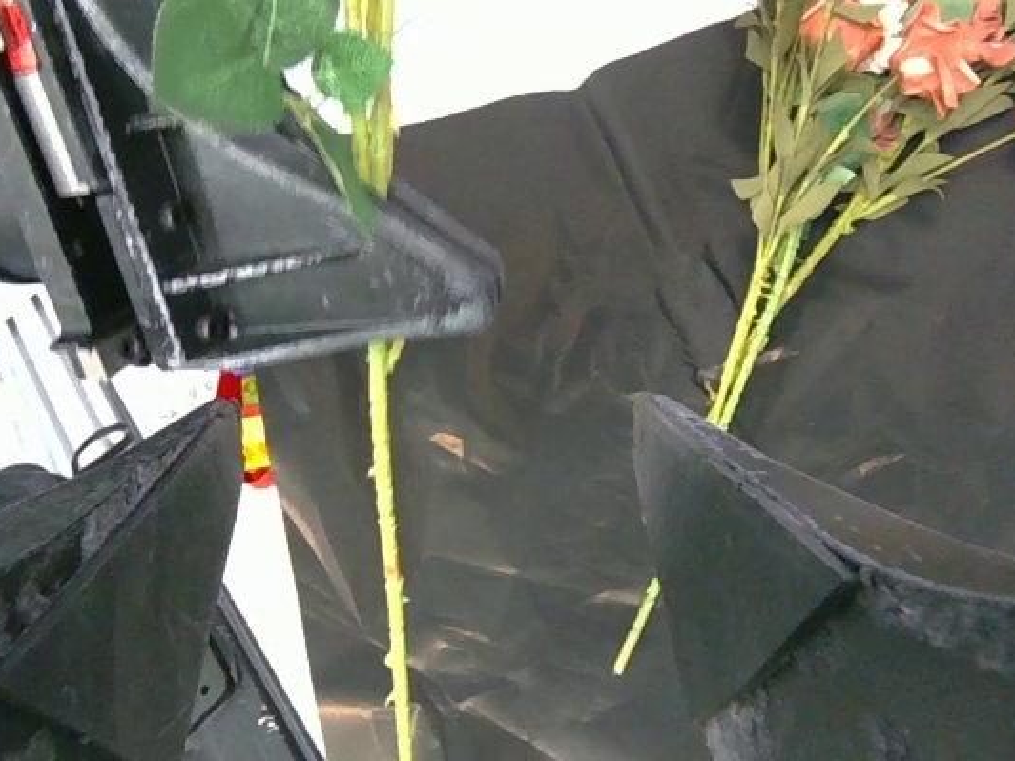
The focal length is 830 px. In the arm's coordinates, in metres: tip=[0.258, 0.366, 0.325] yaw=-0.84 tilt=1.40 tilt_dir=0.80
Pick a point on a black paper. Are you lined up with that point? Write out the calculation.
Black paper: at (1002, 390)
Going straight down, the gripper lands at: (692, 635)
Offset right in the image ~ 0.161 m
Offset up in the image ~ 0.102 m
Image right, in the arm's axes = (cos(yaw), sin(yaw)) = (cos(-0.84), sin(-0.84)) = (0.667, -0.745)
Image up, in the arm's axes = (-sin(yaw), cos(yaw)) = (0.745, 0.667)
Move = offset right * image right + offset up * image up = 0.161 * (0.667, -0.745) + 0.102 * (0.745, 0.667) = (0.183, -0.052) m
Goal = tip + move = (0.258, 0.366) + (0.183, -0.052) = (0.441, 0.314) m
Distance to move = sqrt(0.183**2 + (-0.052)**2) = 0.190 m
Lined up (within 0.02 m)? 0.190 >= 0.02, so no
